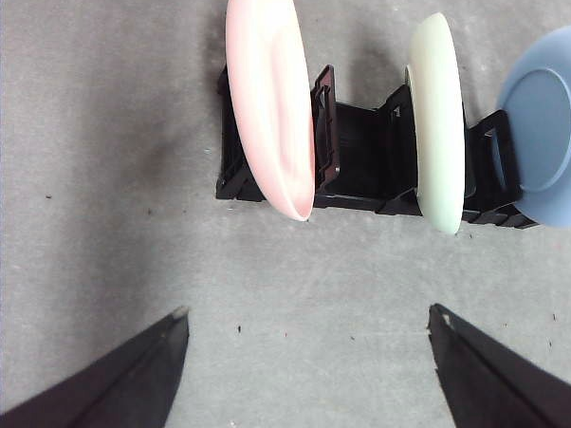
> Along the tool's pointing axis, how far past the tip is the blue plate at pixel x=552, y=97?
approx. 33 centimetres
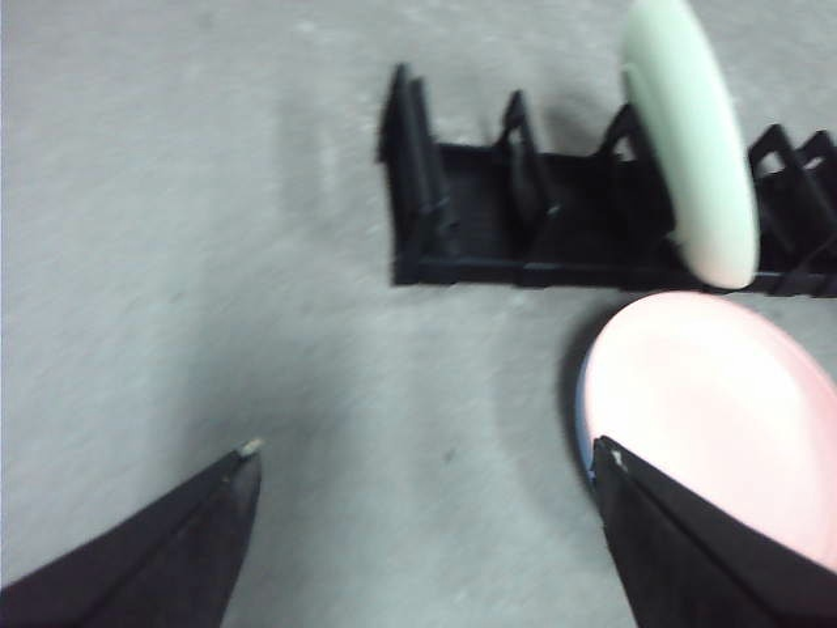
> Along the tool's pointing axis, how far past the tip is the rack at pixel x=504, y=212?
approx. 33 centimetres
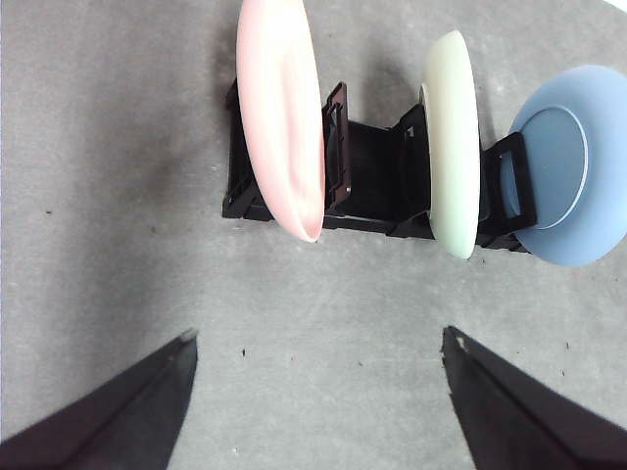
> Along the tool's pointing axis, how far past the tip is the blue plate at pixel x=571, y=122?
approx. 33 centimetres
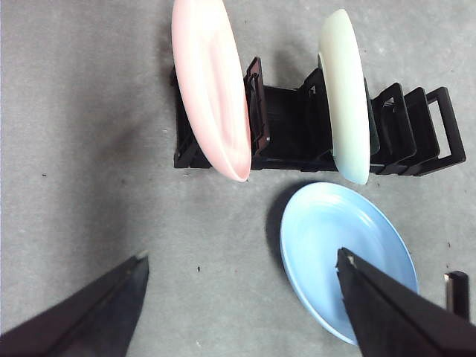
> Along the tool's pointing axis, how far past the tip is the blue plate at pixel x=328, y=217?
approx. 29 centimetres
